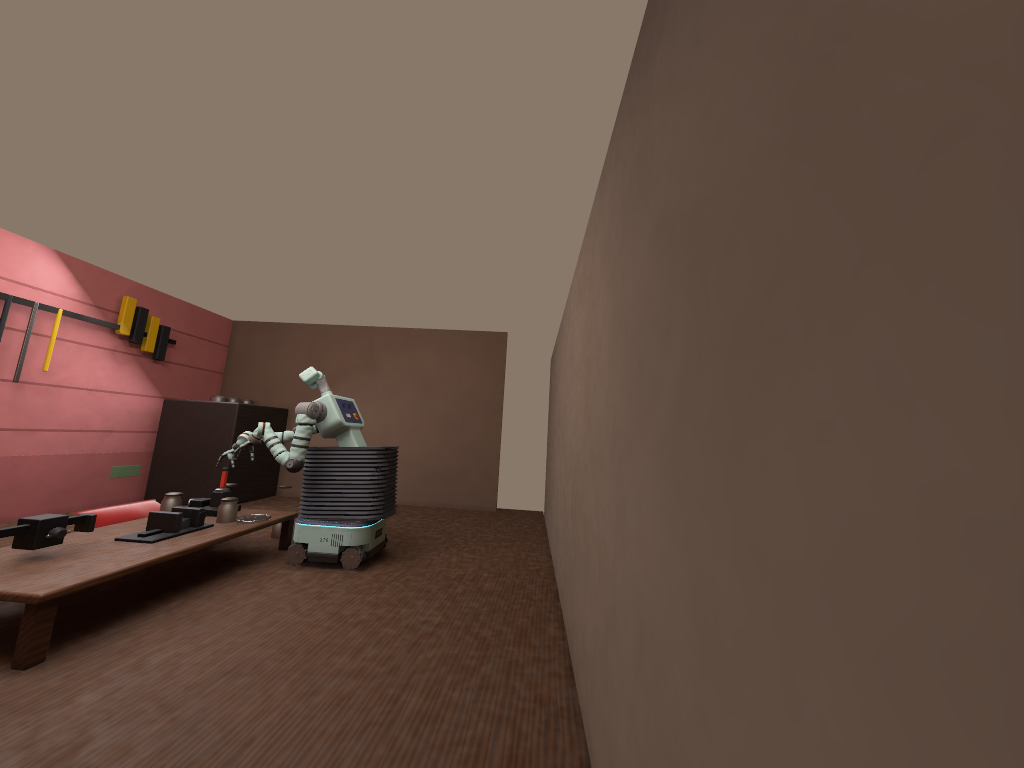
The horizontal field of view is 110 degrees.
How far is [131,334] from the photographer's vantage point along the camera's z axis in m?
3.142

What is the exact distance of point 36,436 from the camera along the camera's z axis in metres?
2.608

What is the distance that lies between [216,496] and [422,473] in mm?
1919

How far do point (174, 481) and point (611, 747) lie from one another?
163.15 inches

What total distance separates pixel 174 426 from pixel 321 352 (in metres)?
1.448

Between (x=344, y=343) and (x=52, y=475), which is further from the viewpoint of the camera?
(x=344, y=343)

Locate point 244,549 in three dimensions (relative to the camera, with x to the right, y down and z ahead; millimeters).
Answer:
(-1649, 1020, 2220)

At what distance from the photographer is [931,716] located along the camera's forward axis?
0.165m

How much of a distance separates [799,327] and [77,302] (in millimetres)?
4437

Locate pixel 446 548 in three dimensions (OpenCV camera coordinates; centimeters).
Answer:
(-44.9, 112.8, 247.0)

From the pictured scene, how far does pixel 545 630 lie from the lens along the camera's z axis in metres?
1.486

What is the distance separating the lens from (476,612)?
5.259ft

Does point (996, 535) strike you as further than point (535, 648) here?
No

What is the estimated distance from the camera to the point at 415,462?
3.901 m

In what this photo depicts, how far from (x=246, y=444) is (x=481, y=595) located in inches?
60.72

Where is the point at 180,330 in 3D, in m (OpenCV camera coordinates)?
(-3.339, -0.539, 3.628)

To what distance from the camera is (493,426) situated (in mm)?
3919

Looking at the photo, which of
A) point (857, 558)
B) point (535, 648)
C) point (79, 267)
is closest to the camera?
point (857, 558)

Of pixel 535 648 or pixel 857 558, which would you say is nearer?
pixel 857 558

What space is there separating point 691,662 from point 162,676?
155.2 cm

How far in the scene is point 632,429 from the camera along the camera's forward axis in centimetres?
67.1

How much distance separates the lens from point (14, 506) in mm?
2511

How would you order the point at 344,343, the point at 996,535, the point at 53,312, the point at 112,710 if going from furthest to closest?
the point at 344,343 → the point at 53,312 → the point at 112,710 → the point at 996,535
